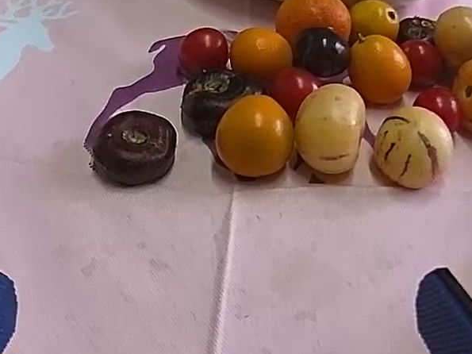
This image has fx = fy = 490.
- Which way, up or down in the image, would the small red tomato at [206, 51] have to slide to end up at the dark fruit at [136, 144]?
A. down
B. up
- A
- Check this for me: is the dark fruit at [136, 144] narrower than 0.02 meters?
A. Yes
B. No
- B
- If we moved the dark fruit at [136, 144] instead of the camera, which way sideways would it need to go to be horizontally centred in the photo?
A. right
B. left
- A
